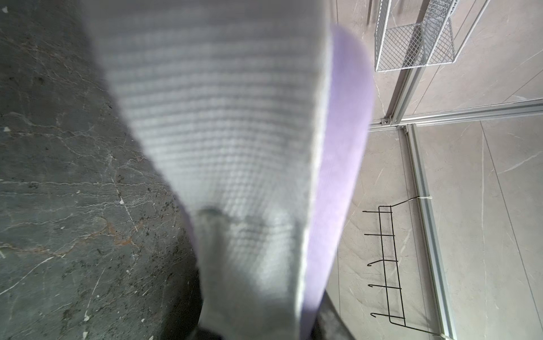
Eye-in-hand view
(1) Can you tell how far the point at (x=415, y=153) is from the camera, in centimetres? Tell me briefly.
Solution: It's about 70.2 centimeters away.
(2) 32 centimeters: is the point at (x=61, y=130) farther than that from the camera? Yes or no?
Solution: No
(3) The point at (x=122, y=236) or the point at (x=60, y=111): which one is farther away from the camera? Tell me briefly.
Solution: That's the point at (x=122, y=236).
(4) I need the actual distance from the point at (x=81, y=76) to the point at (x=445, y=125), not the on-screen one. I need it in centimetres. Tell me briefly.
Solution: ~98.4 centimeters
